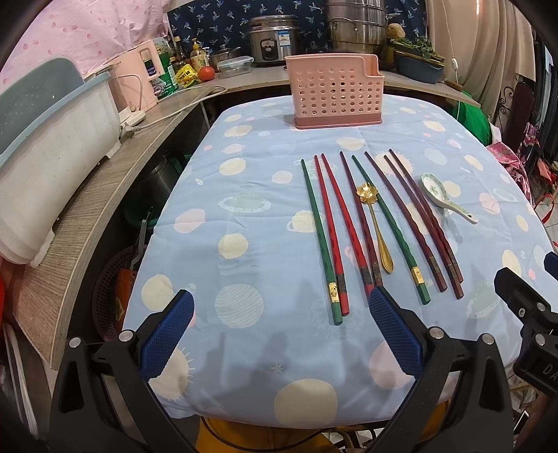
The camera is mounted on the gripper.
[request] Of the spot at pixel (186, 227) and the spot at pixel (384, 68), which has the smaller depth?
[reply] The closer one is the spot at pixel (186, 227).
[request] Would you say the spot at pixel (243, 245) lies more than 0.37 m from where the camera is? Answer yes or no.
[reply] no
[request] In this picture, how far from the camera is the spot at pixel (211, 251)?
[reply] Depth: 0.237 m.
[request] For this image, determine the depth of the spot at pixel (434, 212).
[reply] Estimated at 0.223 m.
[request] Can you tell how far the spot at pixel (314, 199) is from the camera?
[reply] The camera is 0.263 m from the spot at pixel (314, 199).
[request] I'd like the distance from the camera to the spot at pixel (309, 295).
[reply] Approximately 0.191 m.
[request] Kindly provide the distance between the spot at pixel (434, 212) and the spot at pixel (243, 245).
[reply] My estimate is 0.242 m.
